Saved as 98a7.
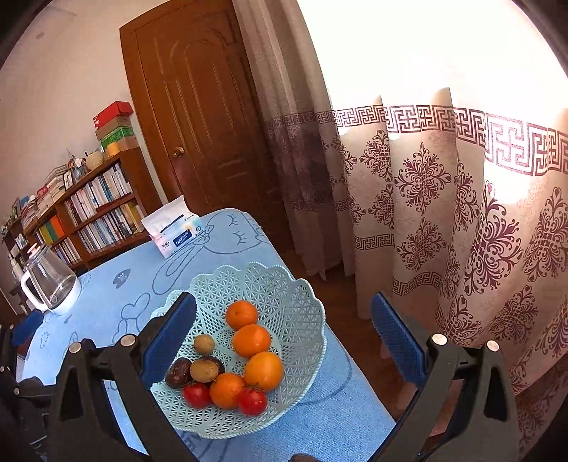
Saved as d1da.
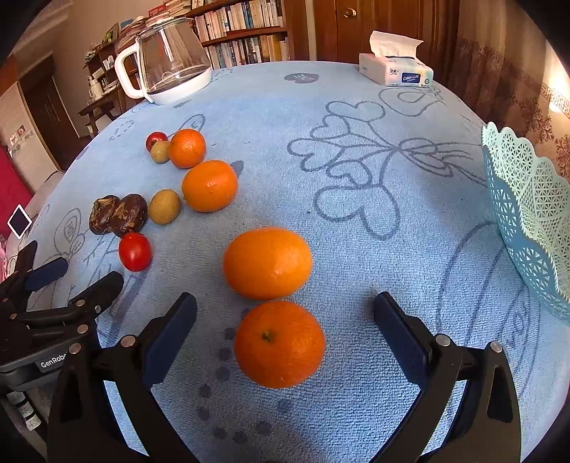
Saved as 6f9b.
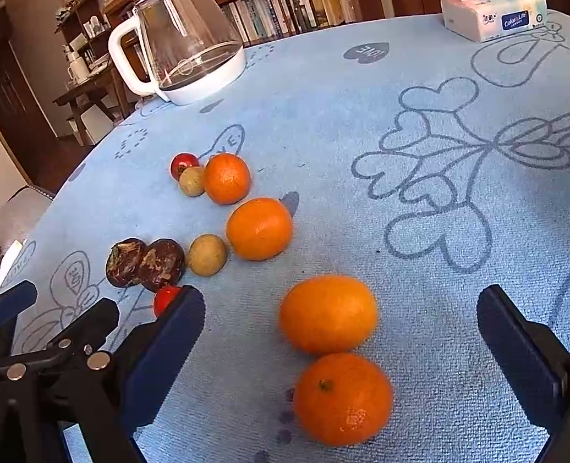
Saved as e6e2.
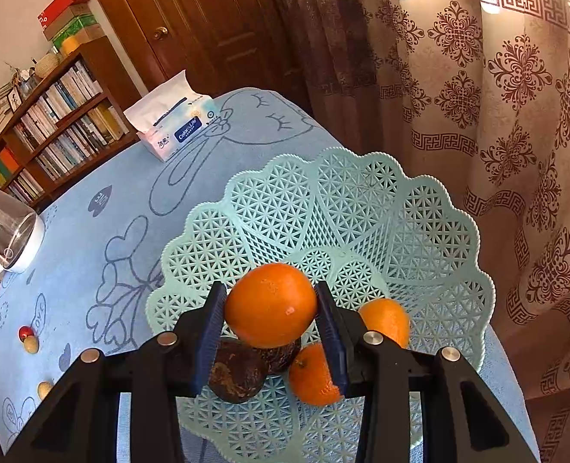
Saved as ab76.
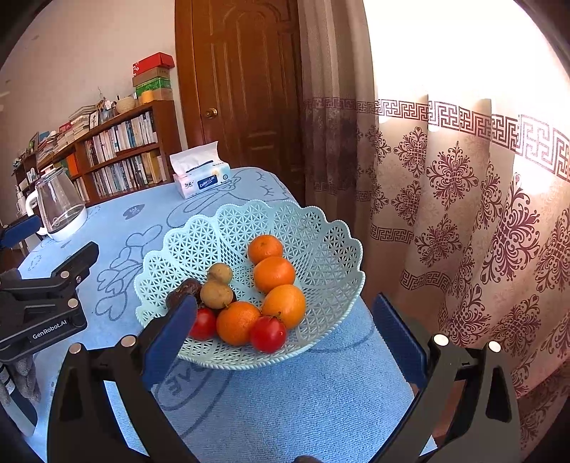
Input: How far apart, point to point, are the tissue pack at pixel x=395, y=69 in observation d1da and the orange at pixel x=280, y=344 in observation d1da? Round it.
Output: Roughly 42 centimetres in a straight line.
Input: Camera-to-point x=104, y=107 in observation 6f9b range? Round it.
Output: I'd say 277 centimetres.
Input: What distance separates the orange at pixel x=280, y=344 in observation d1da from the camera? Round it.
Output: Depth: 7 centimetres.
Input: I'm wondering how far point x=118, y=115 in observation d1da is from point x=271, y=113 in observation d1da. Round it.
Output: Somewhere around 314 centimetres.
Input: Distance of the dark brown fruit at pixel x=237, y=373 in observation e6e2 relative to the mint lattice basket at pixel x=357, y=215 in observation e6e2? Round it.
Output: Close to 14 centimetres.
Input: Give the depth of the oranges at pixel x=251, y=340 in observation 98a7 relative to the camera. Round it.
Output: Estimated at 20 centimetres.
